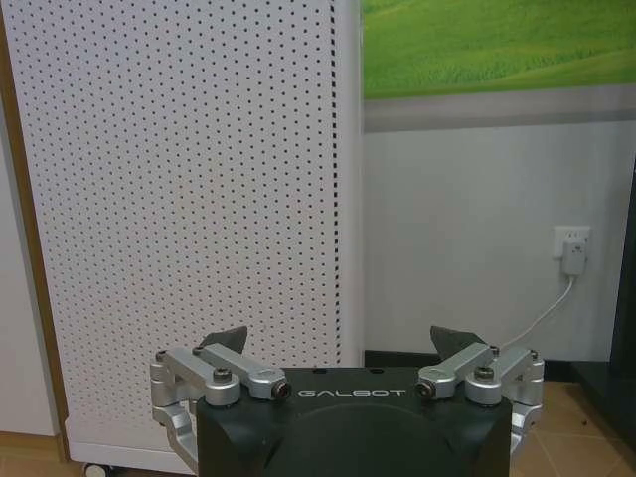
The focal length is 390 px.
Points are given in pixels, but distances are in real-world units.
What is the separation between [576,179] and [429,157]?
0.363m

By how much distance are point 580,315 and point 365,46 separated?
35.44 inches

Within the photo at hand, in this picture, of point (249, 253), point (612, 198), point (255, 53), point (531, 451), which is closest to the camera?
point (255, 53)

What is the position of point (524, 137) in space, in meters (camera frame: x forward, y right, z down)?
(0.971, 0.508, -0.266)

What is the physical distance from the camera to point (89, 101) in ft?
1.961

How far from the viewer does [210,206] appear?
59.6cm

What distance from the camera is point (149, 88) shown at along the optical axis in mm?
576

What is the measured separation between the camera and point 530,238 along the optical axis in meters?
1.015

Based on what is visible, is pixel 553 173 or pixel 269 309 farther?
pixel 553 173

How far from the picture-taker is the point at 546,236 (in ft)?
3.303

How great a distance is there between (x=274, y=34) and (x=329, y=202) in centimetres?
24.1

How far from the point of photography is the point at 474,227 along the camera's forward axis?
3.398 feet

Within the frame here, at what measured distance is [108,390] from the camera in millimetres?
702

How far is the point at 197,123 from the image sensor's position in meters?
0.574

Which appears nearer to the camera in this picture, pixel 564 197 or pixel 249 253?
pixel 249 253

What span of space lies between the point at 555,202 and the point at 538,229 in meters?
0.077

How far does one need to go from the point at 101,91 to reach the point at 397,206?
73.0 cm

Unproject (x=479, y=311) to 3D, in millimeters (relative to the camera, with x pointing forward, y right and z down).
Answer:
(1076, 438, 186)

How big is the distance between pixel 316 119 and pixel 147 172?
275mm

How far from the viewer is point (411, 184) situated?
1043 millimetres

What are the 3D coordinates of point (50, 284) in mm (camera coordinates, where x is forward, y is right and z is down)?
(682, -474, 71)

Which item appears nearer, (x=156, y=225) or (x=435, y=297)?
(x=156, y=225)

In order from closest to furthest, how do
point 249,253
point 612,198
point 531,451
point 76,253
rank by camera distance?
point 249,253, point 76,253, point 531,451, point 612,198
